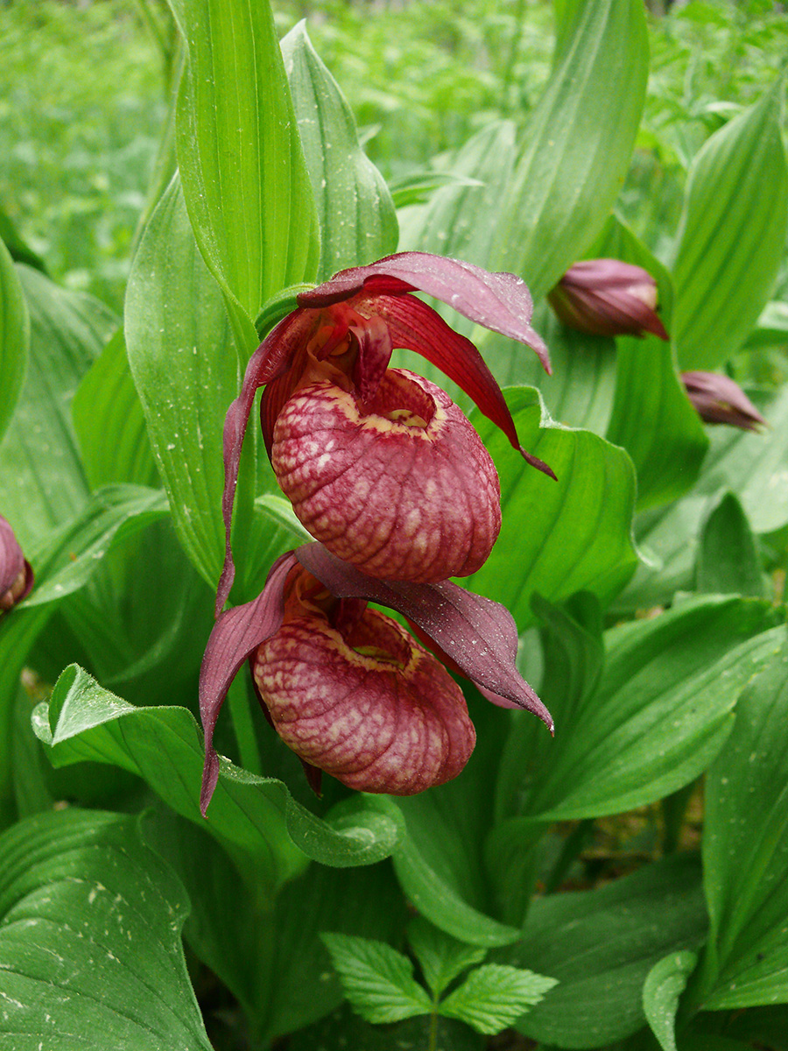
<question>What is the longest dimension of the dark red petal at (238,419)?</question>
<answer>73 mm</answer>
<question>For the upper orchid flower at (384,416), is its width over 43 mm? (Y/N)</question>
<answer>Y</answer>
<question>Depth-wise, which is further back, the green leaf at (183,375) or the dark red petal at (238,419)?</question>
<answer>the green leaf</answer>
